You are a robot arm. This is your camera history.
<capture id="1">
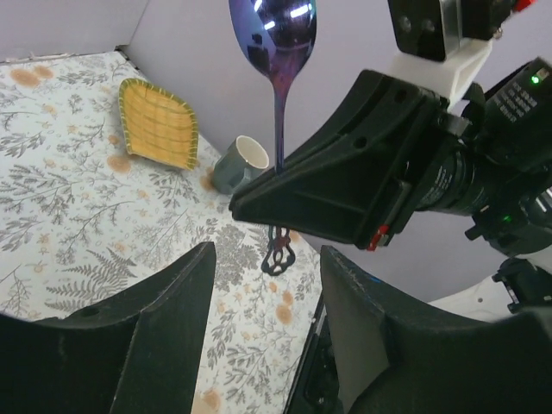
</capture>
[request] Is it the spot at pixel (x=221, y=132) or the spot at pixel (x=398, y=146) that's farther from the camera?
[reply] The spot at pixel (x=221, y=132), it's more distant.
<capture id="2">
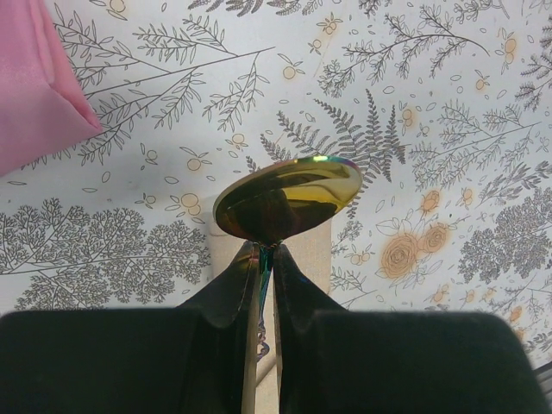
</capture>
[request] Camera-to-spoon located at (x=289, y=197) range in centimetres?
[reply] That's 10 centimeters.
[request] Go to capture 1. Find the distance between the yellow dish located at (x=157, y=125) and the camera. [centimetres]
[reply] Maybe 69 centimeters.
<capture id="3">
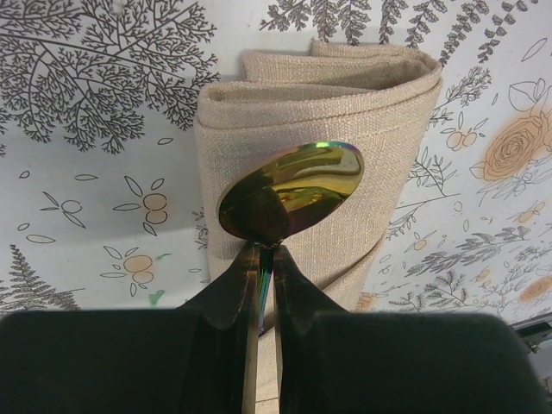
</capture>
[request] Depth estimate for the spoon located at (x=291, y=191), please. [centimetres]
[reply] Roughly 11 centimeters.
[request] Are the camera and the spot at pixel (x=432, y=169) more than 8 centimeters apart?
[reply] Yep
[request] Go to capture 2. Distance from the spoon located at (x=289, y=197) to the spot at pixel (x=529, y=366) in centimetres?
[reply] Just about 7 centimeters.
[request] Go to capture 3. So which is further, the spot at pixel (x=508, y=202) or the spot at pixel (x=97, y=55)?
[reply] the spot at pixel (x=508, y=202)
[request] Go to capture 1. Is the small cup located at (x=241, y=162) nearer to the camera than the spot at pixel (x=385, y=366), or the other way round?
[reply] The spot at pixel (x=385, y=366) is closest.
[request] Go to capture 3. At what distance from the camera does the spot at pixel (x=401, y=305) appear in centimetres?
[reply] It's 27 centimeters away.
